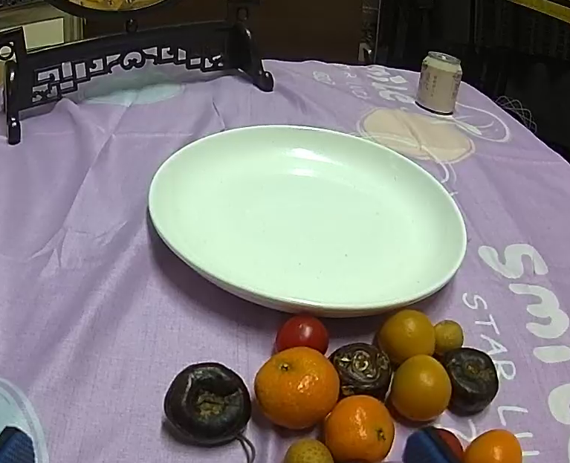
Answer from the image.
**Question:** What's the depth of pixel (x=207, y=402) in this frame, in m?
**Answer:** 0.214 m.

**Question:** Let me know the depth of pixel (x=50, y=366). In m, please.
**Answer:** 0.231 m.

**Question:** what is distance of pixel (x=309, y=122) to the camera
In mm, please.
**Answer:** 574 mm.

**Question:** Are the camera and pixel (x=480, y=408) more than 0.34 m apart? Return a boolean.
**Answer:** False

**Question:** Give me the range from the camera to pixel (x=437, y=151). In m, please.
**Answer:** 0.544 m.

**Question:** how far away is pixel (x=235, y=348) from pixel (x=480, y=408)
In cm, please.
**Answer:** 15.7 cm.

